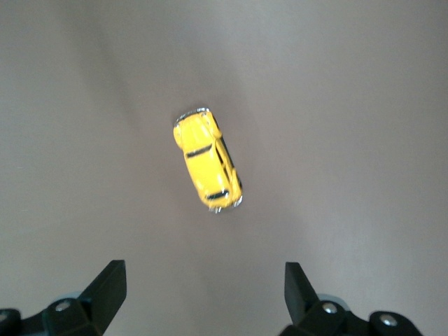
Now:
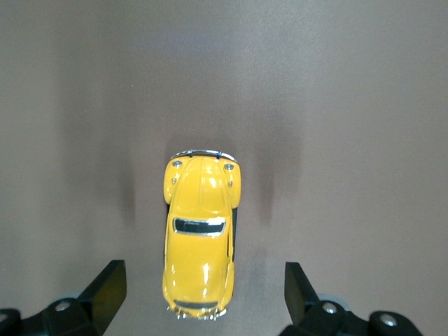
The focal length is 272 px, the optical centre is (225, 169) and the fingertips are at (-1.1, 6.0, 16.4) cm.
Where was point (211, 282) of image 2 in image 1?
[222, 180]
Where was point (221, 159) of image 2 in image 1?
[199, 113]
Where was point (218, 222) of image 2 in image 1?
[208, 145]
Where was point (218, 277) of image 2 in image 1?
[223, 176]
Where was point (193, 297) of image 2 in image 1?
[215, 190]
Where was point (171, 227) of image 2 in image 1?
[186, 158]
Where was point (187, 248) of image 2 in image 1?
[198, 164]
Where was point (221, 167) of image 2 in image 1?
[200, 117]
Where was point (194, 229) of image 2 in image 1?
[197, 153]
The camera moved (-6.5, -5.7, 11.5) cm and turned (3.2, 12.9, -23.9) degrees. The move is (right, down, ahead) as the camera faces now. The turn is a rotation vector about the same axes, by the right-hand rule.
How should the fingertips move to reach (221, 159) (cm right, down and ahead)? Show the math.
Match in image 1: (199, 113)
Lens distortion: small
Without the rotation = (199, 113) rotated by (-3.2, -12.9, 23.9) degrees = (160, 108)
Disparity in x = 160 - 221 = -61 px
Pixels from centre = 160 - 225 = -65 px
Depth = (focal length * move right - pixels from centre * move ahead) / disparity = (272 * (-6.5) - (-65) * 11.5) / (-61) = (-1768 - (-747.5)) / (-61) = -1020.5 / (-61) = 16.7 cm
Right of the camera = (x - centre x) * depth / focal length = (221 - 225) * 16.7 / 272 = -0.2 cm
Down from the camera = (y - centre y) * depth / focal length = (159 - 169) * 16.7 / 272 = -0.6 cm
From the fingertips = (right, down, depth) - fingertips = (-0.2, -0.6, 16.7) - (-1.1, 6.0, 16.4) = (0.9, -6.6, 0.3) cm
Between the fingers? no
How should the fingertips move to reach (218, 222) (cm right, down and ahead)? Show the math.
Match in image 1: (208, 145)
Lens distortion: small
Without the rotation = (208, 145) rotated by (-3.2, -12.9, 23.9) degrees = (155, 141)
Disparity in y = 141 - 222 = -81 px
Pixels from centre = 141 - 169 = -28 px
Depth = (focal length * move down - pixels from centre * move ahead) / disparity = (272 * (-5.7) - (-28) * 11.5) / (-81) = (-1550.4 - (-322)) / (-81) = -1228.4 / (-81) = 15.2 cm
Right of the camera = (x - centre x) * depth / focal length = (218 - 225) * 15.2 / 272 = -0.4 cm
Down from the camera = (y - centre y) * depth / focal length = (222 - 169) * 15.2 / 272 = 3.0 cm
From the fingertips = (right, down, depth) - fingertips = (-0.4, 3.0, 15.2) - (-1.1, 6.0, 16.4) = (0.7, -3.0, -1.2) cm
Between the fingers? no
